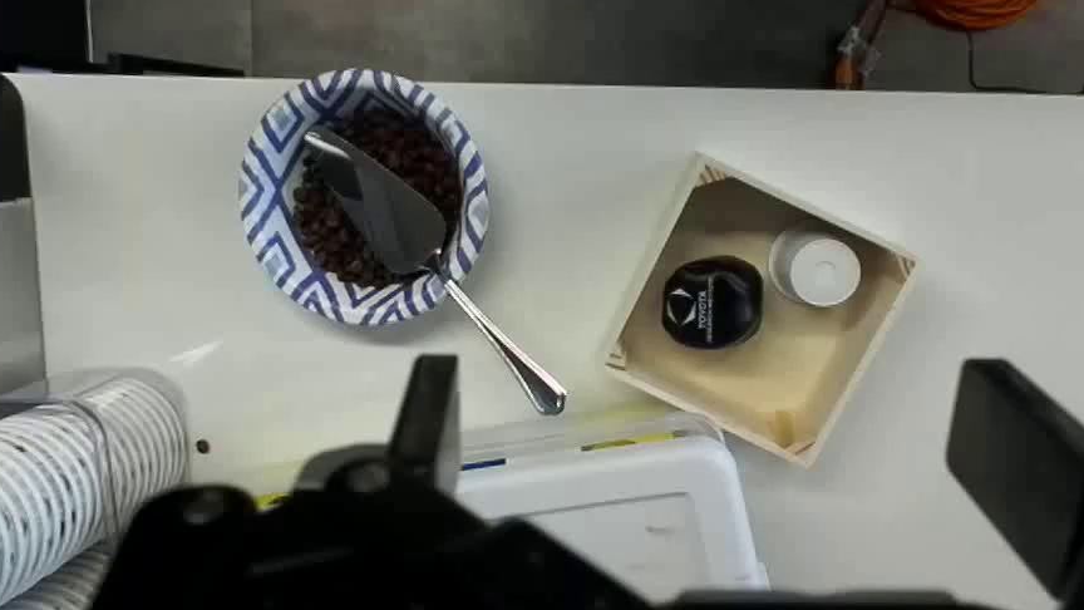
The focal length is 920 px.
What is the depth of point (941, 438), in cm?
56.3
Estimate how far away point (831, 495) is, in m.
0.578
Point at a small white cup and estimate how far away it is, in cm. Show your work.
Pixel: (811, 257)
Edge pixels: (769, 266), (860, 266)
Apparent size = 860 − 769 = 91 px
Real size ≈ 5.0 cm
Distance = focal length × real size ÷ apparent size = 920 × 5.0 ÷ 91 = 50.5 cm
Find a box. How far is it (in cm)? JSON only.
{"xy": [767, 385], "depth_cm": 56.7}
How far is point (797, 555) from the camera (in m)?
0.586
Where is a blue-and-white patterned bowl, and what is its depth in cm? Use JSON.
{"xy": [349, 90], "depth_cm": 53.7}
